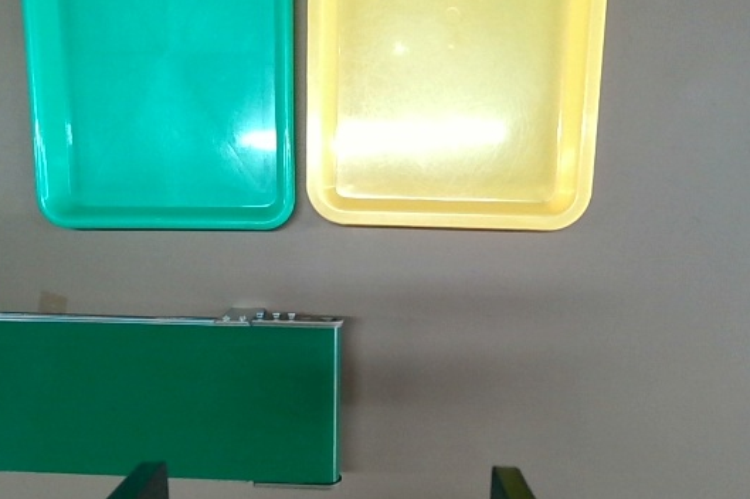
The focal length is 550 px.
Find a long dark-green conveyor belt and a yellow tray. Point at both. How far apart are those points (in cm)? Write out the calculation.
Long dark-green conveyor belt: at (125, 390), depth ≈ 50.4 cm
Yellow tray: at (460, 80), depth ≈ 52.0 cm
Gap across the image ≈ 42.7 cm
Depth gap = 52.0 - 50.4 = 1.6 cm
Distance = √(gap across the image² + depth gap²) = √(42.7² + 1.6²) = 42.7 cm
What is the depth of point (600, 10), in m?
0.48
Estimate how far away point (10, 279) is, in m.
0.57
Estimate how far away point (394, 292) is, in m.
0.55
